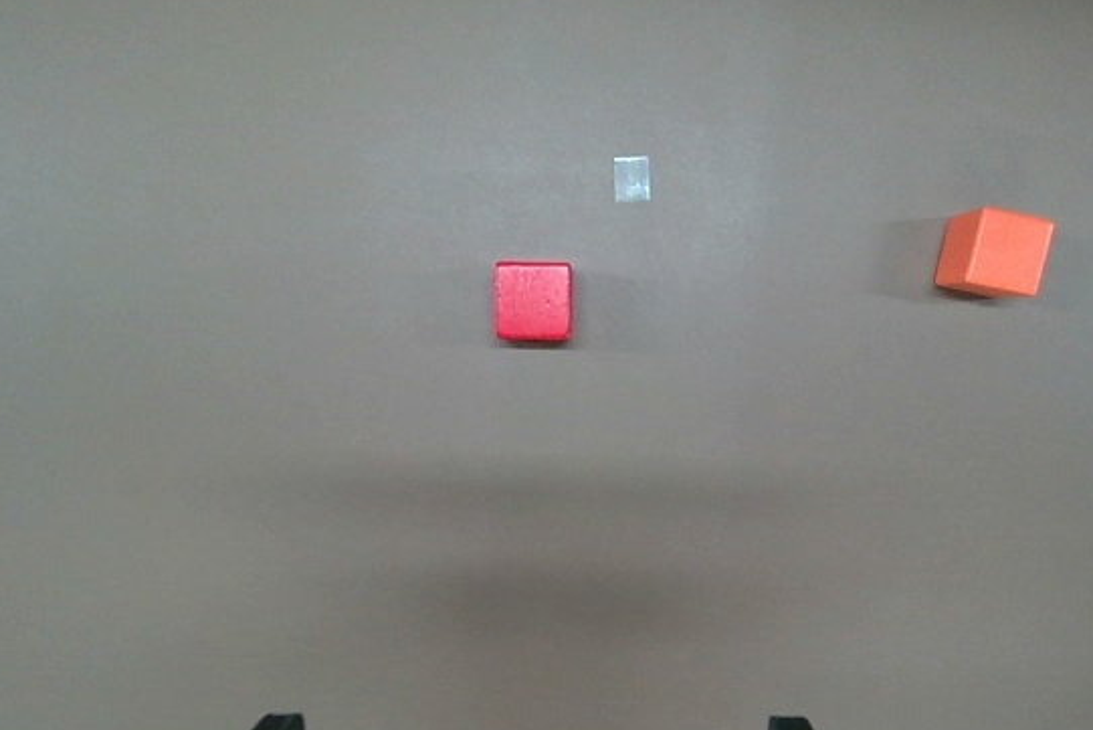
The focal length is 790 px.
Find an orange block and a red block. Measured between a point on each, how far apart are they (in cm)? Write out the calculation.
Orange block: at (992, 251), depth ≈ 49.6 cm
Red block: at (534, 302), depth ≈ 49.8 cm
Difference in the image plane ≈ 29.4 cm
Depth difference = 49.8 − 49.6 = 0.2 cm
Total distance = √(difference in the image plane² + depth difference²) = √(29.4² + 0.2²) = 29.4 cm
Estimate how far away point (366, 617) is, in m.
0.583
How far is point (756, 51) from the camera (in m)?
0.521
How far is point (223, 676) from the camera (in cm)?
58.9
